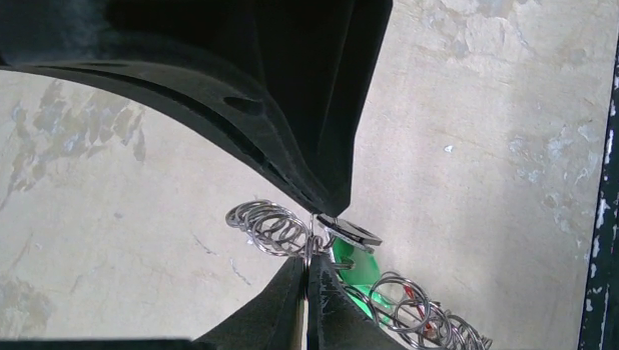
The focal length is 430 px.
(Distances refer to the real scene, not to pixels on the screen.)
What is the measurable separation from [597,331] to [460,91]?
18.0cm

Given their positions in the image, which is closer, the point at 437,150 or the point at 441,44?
the point at 437,150

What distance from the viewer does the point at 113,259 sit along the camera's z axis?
377mm

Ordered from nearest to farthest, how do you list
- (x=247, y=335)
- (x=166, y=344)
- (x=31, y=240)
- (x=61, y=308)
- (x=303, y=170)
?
(x=166, y=344)
(x=247, y=335)
(x=303, y=170)
(x=61, y=308)
(x=31, y=240)

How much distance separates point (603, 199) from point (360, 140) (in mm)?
166

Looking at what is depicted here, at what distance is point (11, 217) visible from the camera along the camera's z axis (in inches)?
17.21

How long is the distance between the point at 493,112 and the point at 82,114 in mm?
388

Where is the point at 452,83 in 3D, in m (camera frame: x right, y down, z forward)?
(0.106, -0.068, 0.317)

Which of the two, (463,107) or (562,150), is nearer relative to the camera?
(562,150)

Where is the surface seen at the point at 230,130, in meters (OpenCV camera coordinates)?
(-0.021, -0.012, 0.115)

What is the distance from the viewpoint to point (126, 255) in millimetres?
373

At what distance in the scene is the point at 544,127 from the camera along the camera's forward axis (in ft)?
0.930

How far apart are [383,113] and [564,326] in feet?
0.616

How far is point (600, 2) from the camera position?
296mm

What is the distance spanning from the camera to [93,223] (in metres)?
0.397

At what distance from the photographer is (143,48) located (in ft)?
0.204

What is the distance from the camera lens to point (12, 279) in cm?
41.2

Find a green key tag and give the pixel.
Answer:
(357, 271)
